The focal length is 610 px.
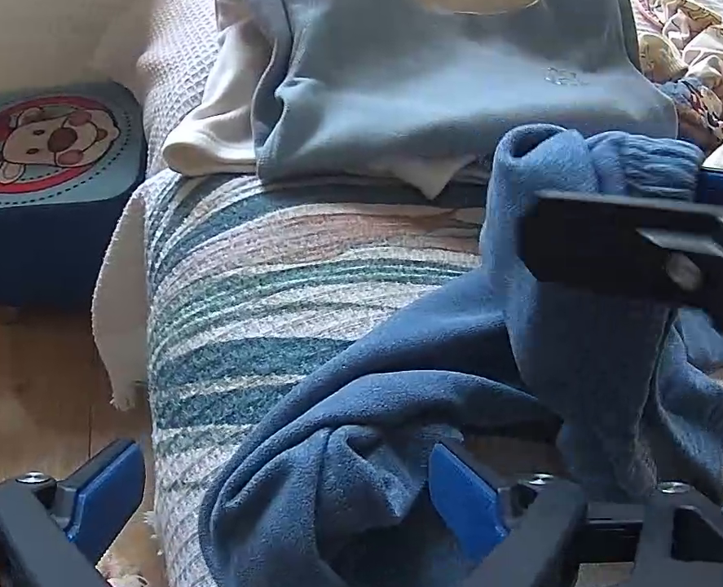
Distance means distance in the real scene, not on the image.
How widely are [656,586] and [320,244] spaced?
0.264 m

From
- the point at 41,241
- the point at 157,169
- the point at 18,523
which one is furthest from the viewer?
the point at 41,241

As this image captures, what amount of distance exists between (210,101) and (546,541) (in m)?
0.355

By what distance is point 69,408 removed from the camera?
0.647 metres

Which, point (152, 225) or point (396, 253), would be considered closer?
point (396, 253)

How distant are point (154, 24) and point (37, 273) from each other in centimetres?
30.2

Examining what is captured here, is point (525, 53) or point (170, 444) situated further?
point (525, 53)

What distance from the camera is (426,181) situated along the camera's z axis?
35.8cm

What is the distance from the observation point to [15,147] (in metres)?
0.606

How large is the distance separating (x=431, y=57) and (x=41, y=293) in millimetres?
511

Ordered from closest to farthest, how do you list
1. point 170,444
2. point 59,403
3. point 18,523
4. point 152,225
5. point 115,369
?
point 18,523 → point 170,444 → point 152,225 → point 115,369 → point 59,403

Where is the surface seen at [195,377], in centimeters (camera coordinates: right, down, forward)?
(-7.9, 4.1, 28.4)

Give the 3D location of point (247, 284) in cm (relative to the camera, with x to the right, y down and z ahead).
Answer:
(-5.7, -0.4, 30.2)

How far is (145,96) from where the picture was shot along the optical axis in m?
0.528

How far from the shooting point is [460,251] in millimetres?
337

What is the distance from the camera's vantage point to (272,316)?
288mm

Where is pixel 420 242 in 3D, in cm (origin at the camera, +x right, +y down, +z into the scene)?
(3.2, -2.8, 33.2)

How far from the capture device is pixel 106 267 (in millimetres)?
438

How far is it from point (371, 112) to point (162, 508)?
247mm

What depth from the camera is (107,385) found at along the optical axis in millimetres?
675

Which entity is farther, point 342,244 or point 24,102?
point 24,102

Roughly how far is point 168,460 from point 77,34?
61.4 cm

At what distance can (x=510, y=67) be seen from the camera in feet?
1.252
